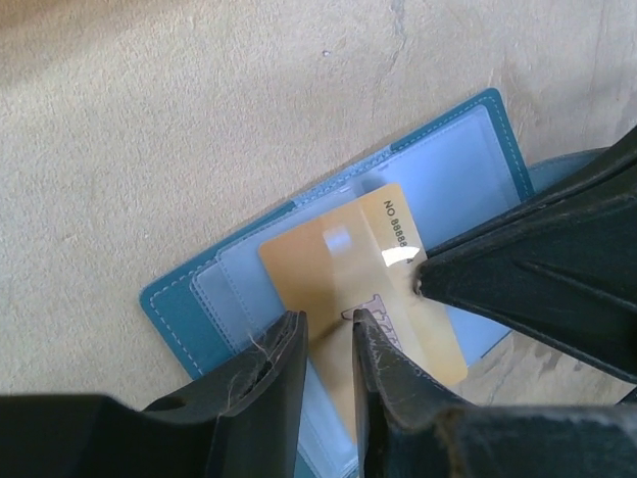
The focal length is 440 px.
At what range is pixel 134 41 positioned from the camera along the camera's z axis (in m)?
0.13

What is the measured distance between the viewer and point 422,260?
0.520 ft

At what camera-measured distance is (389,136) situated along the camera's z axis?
0.17m

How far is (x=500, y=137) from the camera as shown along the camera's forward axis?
0.18 meters

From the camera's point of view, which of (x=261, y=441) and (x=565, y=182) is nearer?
(x=261, y=441)

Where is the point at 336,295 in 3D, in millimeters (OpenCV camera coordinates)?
(7, 20, 154)

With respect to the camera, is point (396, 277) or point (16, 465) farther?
point (396, 277)

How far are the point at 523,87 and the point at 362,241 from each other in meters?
0.11

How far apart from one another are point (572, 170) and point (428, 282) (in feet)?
0.33

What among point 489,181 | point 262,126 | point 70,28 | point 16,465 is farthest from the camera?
point 489,181

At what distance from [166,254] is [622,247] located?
0.457 feet

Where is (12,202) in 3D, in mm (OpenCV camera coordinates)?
(-81, -10, 122)

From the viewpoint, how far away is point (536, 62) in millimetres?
194

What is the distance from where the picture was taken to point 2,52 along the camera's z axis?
4.68 inches

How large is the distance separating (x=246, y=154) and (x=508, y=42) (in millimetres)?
128

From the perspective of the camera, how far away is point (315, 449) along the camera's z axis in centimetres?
15.7

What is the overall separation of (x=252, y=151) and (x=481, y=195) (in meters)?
0.10

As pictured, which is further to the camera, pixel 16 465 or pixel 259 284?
pixel 259 284

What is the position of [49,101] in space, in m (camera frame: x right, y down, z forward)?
(-0.073, -0.037, 0.124)

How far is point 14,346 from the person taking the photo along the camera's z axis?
0.12m

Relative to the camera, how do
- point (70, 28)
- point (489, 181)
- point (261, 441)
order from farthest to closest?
point (489, 181)
point (70, 28)
point (261, 441)

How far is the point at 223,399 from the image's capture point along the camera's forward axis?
75 mm

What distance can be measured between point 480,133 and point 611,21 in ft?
0.37
